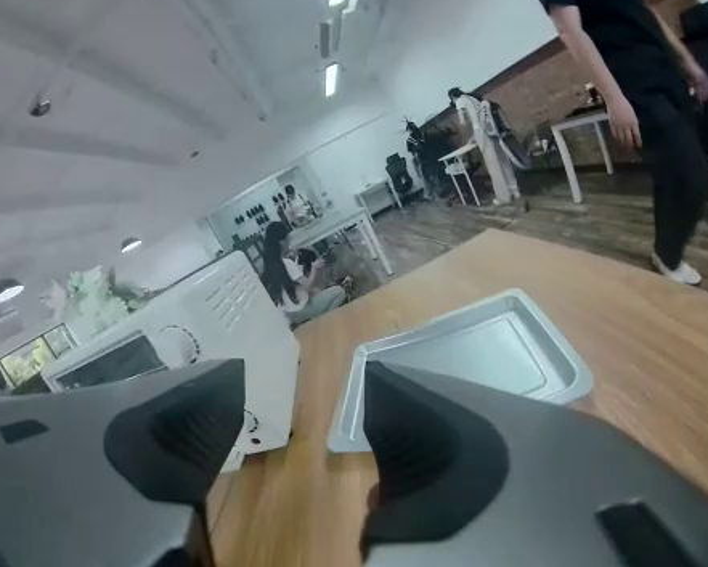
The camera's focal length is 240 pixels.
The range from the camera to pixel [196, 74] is 7 ft.
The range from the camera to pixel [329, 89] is 12 ft.
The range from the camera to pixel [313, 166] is 16 ft.
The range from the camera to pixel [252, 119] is 14 ft.
